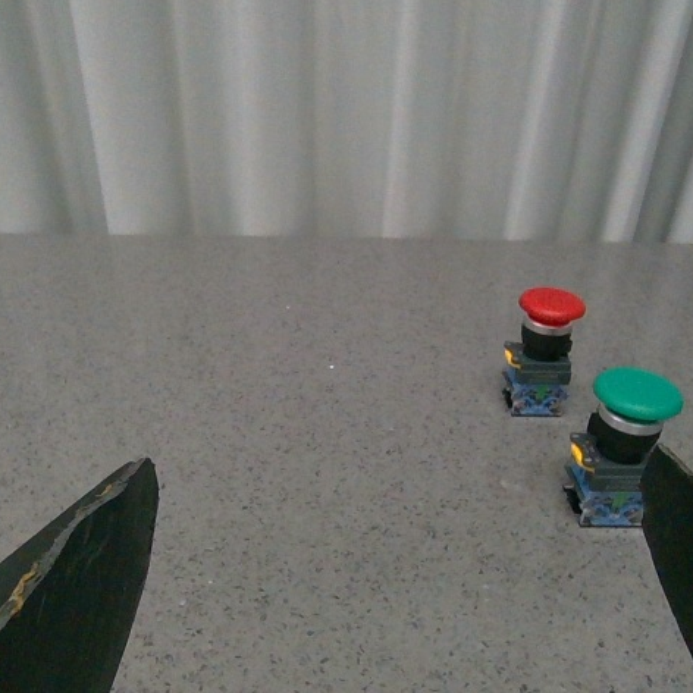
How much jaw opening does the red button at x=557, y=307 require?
4 cm
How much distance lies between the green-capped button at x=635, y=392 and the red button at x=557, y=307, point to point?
9 cm
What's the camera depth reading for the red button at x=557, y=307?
34 cm
